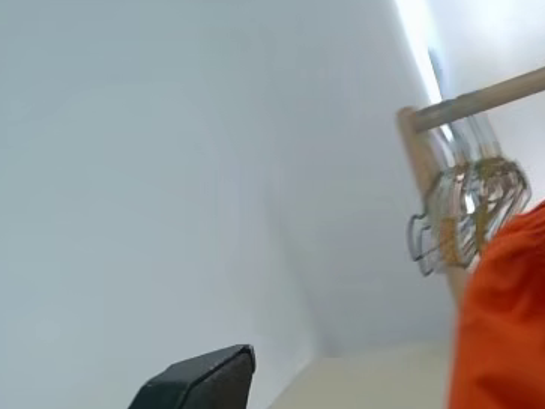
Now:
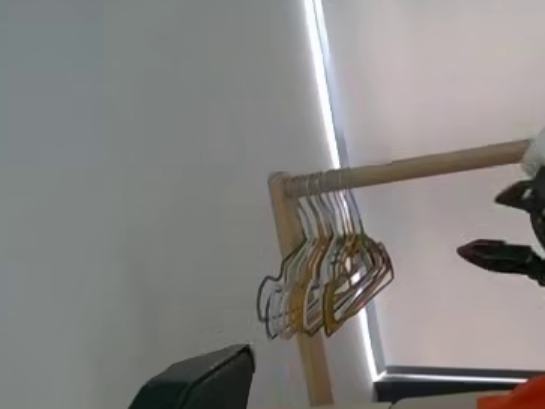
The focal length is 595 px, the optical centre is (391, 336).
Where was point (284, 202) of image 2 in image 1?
[415, 137]
